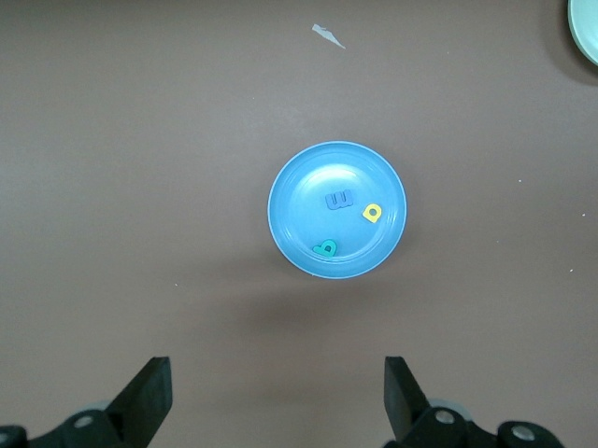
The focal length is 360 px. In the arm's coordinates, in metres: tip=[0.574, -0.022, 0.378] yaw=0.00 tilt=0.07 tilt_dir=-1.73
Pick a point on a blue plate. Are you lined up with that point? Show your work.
Blue plate: at (337, 203)
Spot straight below the gripper: (298, 229)
Offset right in the image ≈ 0.059 m
Offset up in the image ≈ 0.037 m
Image right, in the arm's axes = (cos(yaw), sin(yaw)) = (cos(0.00), sin(0.00)) = (1.000, 0.000)
Image up, in the arm's axes = (-sin(yaw), cos(yaw)) = (0.000, 1.000)
Move = offset right × image right + offset up × image up = 0.059 × (1.000, 0.000) + 0.037 × (0.000, 1.000) = (0.059, 0.037) m
Goal = tip + move = (0.574, -0.022) + (0.059, 0.037) = (0.633, 0.015) m
Distance to move = √(0.059² + 0.037²) = 0.070 m
Lined up (within 0.02 m)? 0.070 ≥ 0.02, so no
